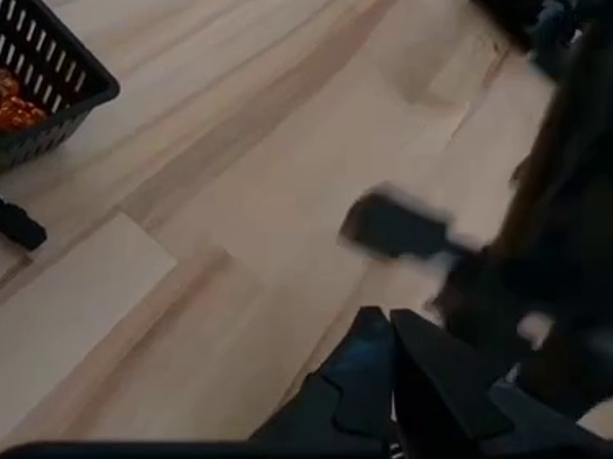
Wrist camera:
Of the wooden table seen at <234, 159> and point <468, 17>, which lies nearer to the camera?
The wooden table seen at <234, 159>
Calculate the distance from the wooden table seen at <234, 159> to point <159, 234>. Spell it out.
Seventy-eight millimetres
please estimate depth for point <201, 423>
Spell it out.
Two hundred seventy-one millimetres
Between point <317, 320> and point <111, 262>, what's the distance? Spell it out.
One hundred twenty-five millimetres
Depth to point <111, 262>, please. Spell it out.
Two hundred eighty-seven millimetres
